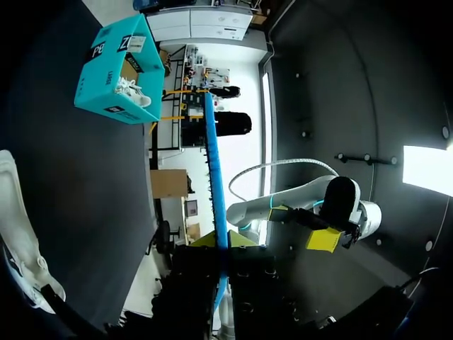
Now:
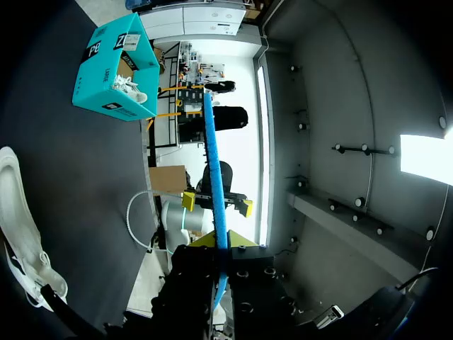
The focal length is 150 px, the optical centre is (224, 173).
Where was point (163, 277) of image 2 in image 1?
[159, 279]
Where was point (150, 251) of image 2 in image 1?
[148, 253]
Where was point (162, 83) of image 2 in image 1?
[167, 85]
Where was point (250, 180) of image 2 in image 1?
[250, 186]
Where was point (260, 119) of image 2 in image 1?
[264, 126]
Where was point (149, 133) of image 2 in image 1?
[152, 136]
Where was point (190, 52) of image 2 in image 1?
[195, 56]
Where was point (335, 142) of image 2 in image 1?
[338, 151]
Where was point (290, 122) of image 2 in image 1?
[293, 129]
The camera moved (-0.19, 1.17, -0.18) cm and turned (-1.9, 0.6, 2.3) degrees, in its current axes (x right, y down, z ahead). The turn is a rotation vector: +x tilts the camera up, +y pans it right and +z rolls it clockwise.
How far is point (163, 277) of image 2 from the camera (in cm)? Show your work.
Match in image 1: (159, 279)
Lens distortion: too large to triangulate
Depth ≈ 250.8 cm
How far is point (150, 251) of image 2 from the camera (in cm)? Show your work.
Match in image 1: (148, 253)
Lens distortion: too large to triangulate
Depth ≈ 217.7 cm
